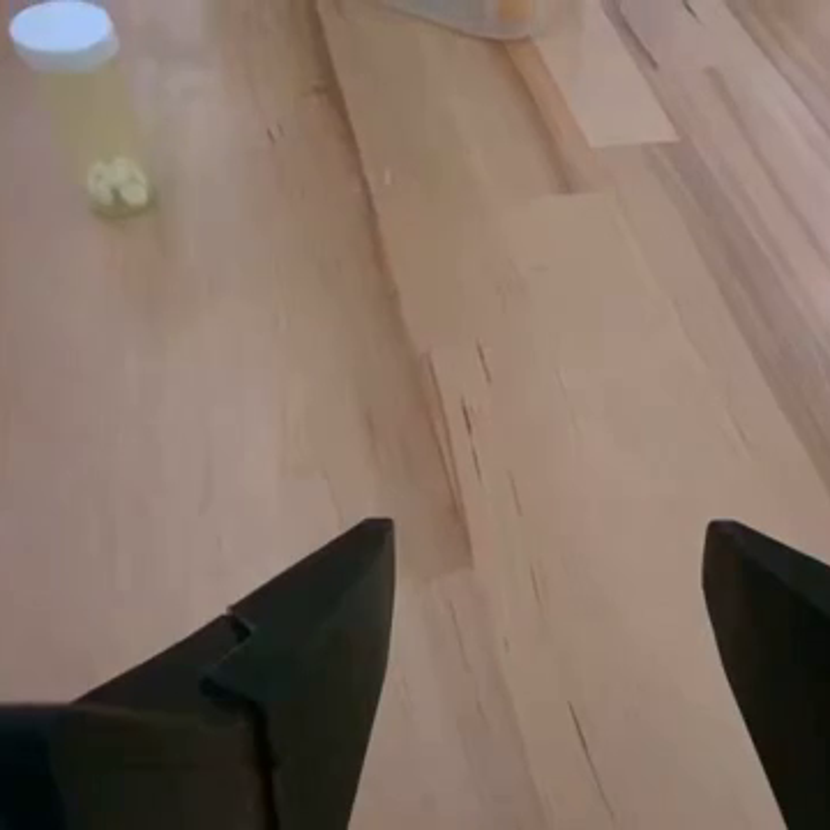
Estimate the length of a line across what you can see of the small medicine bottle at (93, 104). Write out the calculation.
Real size ≈ 2.4 cm
Edges: (56, 122), (127, 88)
Size in pixels = sqrt((127 - 56)^2 + (122 - 88)^2) = 79 px
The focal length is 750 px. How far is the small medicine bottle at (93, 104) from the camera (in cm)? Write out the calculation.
Distance from the camera = focal length * real size / size in pixels = 750 * 2.4 / 79 = 22.8 cm
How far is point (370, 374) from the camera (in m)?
0.233
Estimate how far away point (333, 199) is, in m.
0.273
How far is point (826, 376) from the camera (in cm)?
25.3
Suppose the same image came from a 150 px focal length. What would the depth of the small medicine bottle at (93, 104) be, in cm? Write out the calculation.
Distance from the camera = focal length * real size / size in pixels = 150 * 2.4 / 79 = 4.6 cm
